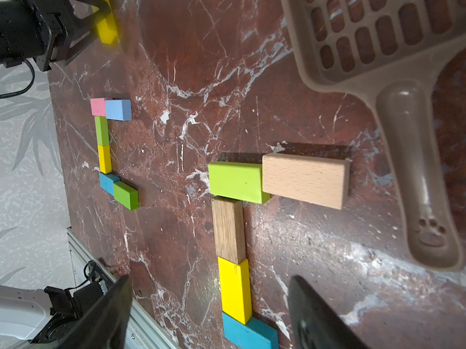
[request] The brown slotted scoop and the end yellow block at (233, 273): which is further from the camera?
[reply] The end yellow block is the more distant one.
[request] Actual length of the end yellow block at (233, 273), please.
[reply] I make the end yellow block at (233, 273) about 60 millimeters.
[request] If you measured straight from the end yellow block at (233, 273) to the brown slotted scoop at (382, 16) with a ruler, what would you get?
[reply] About 225 millimeters apart.
